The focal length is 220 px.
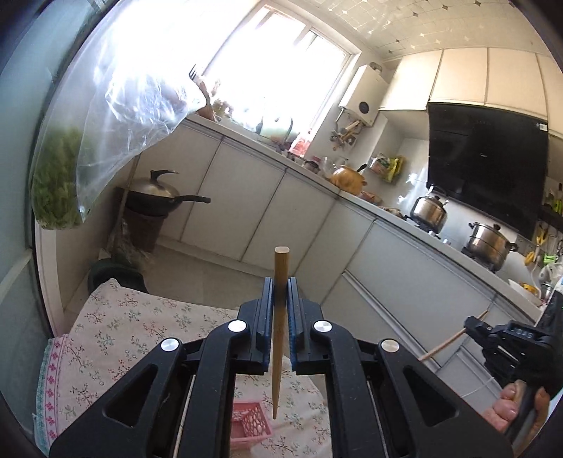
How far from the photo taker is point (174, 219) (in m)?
1.123

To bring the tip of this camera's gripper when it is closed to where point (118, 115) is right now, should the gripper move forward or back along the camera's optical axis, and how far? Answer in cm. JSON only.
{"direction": "forward", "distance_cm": 2.1}

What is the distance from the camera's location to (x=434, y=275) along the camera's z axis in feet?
2.247

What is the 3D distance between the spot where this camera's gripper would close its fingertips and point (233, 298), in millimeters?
1090

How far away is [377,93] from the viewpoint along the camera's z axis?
1553 mm

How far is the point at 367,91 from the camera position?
5.018 ft

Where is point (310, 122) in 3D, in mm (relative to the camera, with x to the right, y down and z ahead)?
(258, -954, 1749)

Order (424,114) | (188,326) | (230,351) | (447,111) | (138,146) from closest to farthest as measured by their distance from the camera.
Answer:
(230,351), (138,146), (188,326), (447,111), (424,114)

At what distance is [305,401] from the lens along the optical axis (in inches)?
16.16

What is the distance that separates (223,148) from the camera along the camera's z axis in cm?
106.3

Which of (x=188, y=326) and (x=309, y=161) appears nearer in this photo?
(x=188, y=326)

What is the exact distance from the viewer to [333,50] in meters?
1.560

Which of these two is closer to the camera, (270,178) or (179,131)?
(179,131)

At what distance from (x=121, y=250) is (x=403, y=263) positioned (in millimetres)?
1201

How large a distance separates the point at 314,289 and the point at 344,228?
1.379 feet

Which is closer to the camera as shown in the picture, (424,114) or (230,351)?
(230,351)

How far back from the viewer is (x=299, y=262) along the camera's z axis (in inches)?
59.79

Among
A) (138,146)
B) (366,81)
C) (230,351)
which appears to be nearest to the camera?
(230,351)

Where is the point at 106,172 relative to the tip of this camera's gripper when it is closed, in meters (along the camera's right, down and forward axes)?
(-0.176, -0.093, 0.029)

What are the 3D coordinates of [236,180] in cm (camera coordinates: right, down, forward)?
(-24.6, -27.2, 115.5)

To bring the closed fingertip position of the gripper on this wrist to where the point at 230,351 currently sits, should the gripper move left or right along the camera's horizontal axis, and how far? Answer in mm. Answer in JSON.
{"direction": "left", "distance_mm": 18}

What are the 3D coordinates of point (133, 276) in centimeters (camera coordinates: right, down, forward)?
(-60.9, 18.8, 72.6)

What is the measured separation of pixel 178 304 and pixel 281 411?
1.240 ft

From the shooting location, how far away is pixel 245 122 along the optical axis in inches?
61.86

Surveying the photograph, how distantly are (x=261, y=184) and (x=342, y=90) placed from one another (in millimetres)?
1303

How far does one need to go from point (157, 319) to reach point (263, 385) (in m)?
0.300

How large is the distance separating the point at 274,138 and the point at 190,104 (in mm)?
1375
